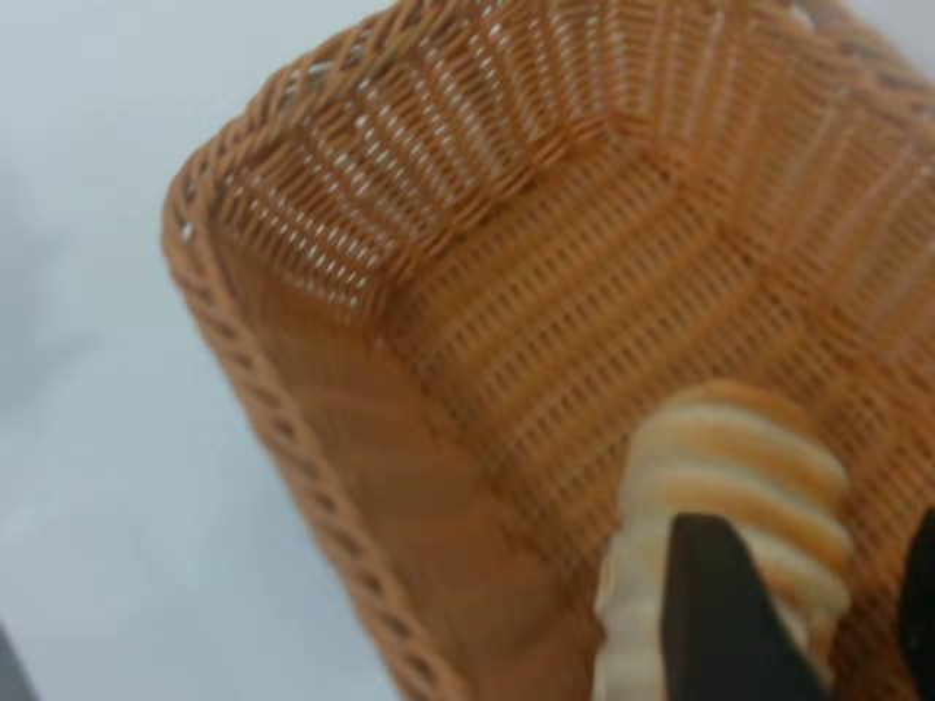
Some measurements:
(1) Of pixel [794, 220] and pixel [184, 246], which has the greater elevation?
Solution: pixel [184, 246]
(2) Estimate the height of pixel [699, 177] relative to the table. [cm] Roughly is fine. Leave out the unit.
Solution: 2
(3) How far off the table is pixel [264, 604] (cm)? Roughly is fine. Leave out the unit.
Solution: 0
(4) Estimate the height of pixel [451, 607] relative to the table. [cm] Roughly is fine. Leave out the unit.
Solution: 7
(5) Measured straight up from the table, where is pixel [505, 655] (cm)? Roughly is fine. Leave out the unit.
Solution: 6
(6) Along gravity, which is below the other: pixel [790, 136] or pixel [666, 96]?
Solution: pixel [666, 96]
